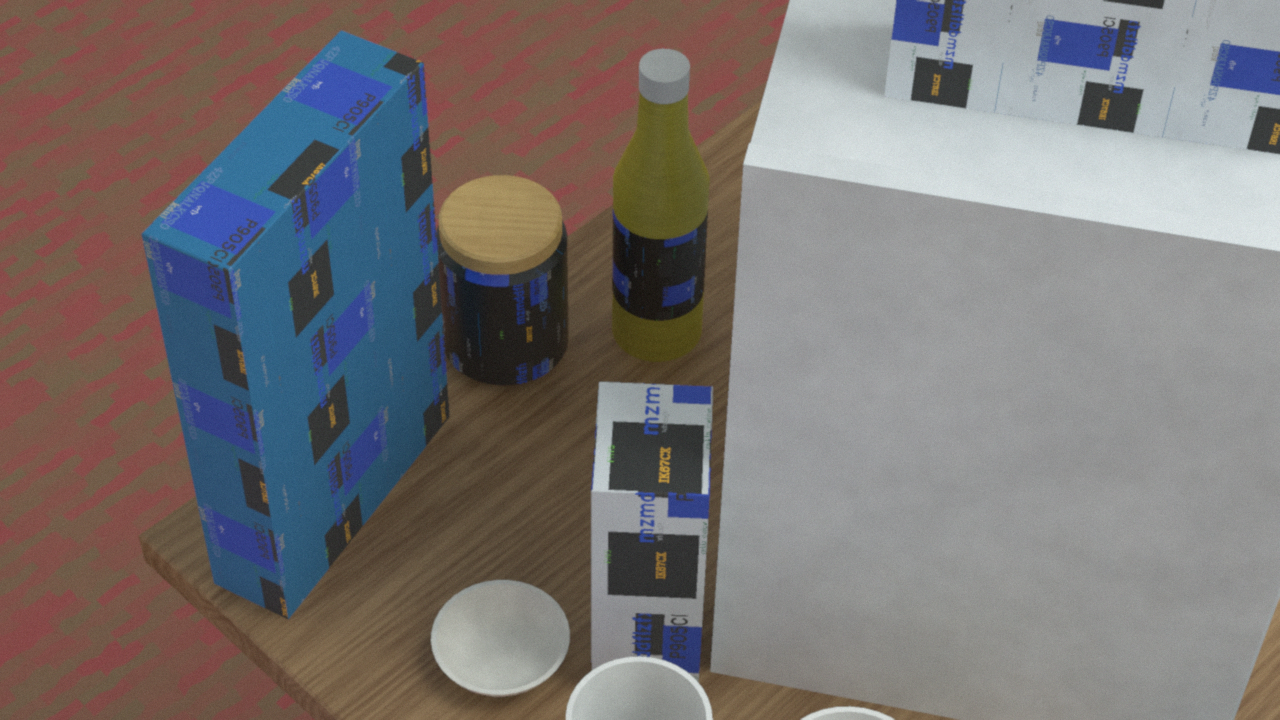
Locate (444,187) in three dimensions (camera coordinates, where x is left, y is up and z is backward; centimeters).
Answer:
(24.7, 21.8, -294.7)

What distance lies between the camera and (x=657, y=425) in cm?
124.7

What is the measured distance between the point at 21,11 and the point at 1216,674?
2310 millimetres

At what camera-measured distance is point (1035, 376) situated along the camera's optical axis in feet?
3.686

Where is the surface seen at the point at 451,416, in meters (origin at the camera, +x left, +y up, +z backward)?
(0.121, -0.036, -1.497)

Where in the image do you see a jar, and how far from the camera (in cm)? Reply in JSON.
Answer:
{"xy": [503, 280], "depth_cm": 143.8}

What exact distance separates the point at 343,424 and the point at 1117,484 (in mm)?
453

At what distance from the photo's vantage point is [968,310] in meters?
1.100

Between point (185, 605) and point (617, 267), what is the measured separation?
3.865ft

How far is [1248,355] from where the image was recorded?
1082 millimetres

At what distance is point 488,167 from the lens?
2972 mm

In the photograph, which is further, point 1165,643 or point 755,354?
point 1165,643

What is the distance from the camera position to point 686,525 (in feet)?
4.056

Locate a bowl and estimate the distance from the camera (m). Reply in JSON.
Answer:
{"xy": [500, 637], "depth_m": 1.379}

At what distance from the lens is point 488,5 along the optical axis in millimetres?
3183

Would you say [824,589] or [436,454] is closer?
[824,589]

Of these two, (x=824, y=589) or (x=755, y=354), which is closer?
(x=755, y=354)

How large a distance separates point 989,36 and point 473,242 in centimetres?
46.7

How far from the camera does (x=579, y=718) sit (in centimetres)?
123.5
